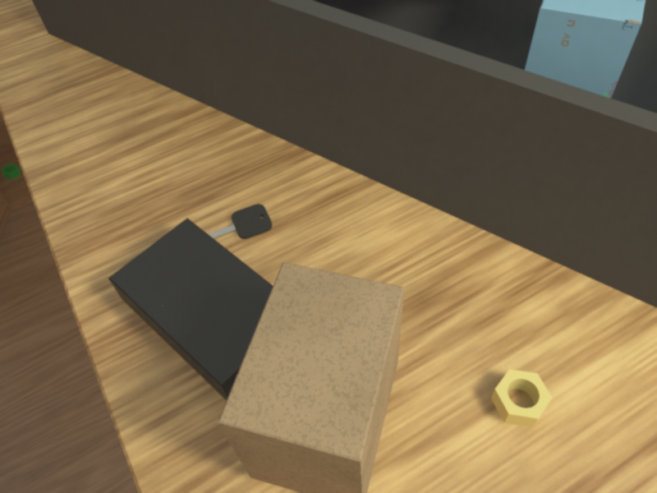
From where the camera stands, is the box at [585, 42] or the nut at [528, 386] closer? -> the nut
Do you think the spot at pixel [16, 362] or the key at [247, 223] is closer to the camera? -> the key at [247, 223]
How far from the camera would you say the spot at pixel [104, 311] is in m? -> about 0.374 metres
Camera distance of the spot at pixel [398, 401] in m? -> about 0.327 metres
